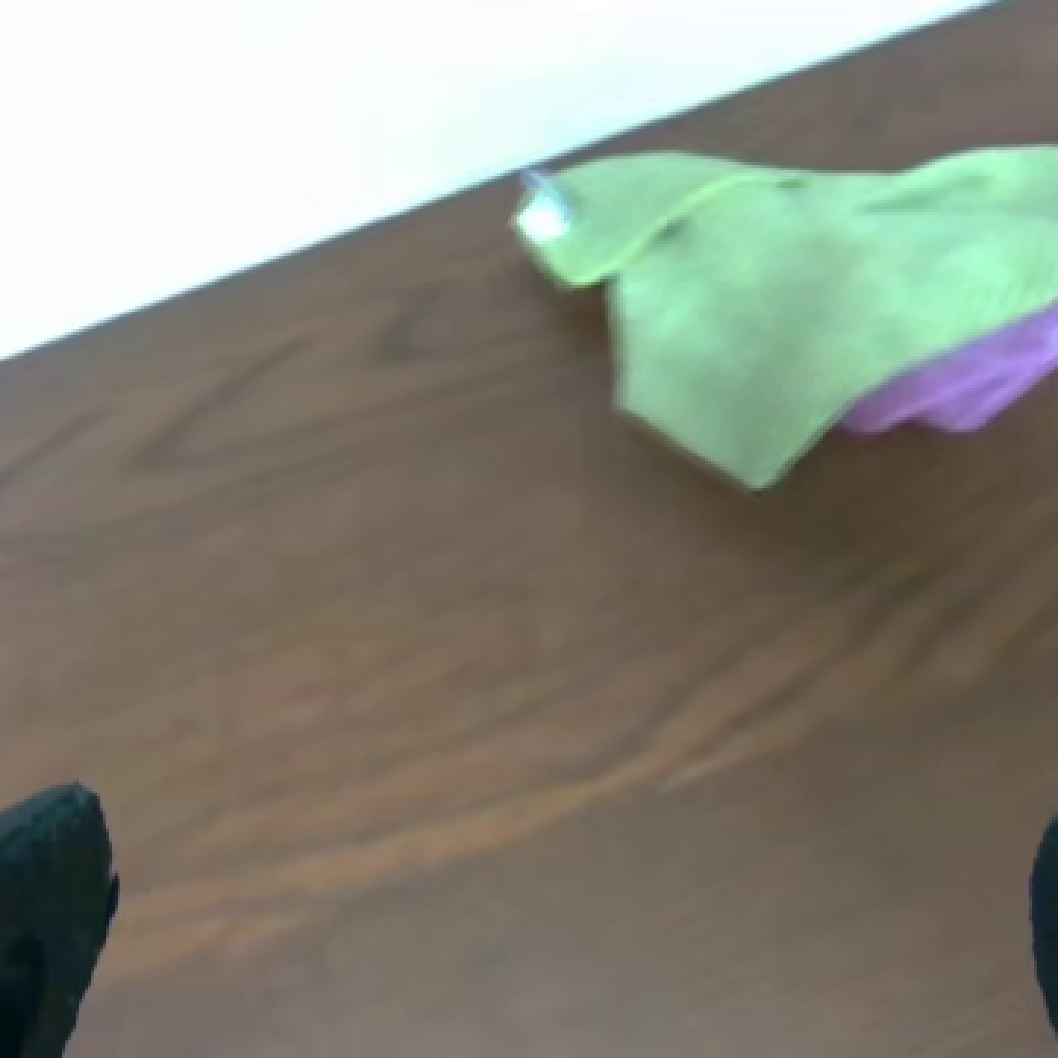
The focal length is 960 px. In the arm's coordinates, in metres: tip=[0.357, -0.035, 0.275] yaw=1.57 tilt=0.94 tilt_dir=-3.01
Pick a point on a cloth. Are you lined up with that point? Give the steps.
Cloth: at (797, 277)
Spot straight below the gripper: (711, 995)
Gap right in the picture ≈ 0.059 m
Gap up in the picture ≈ 0.278 m
Picture right, in the arm's axes = (cos(yaw), sin(yaw)) = (cos(1.57), sin(1.57)) = (0.001, 1.000)
Picture up, in the arm's axes = (-sin(yaw), cos(yaw)) = (-1.000, 0.001)
Move = gap right × picture right + gap up × picture up = 0.059 × (0.001, 1.000) + 0.278 × (-1.000, 0.001) = (-0.278, 0.059) m
Target = tip + move = (0.357, -0.035) + (-0.278, 0.059) = (0.079, 0.024) m
Length of the move = √((-0.278)² + 0.059²) = 0.284 m
Lined up (within 0.02 m)? 0.284 ≥ 0.02, so no
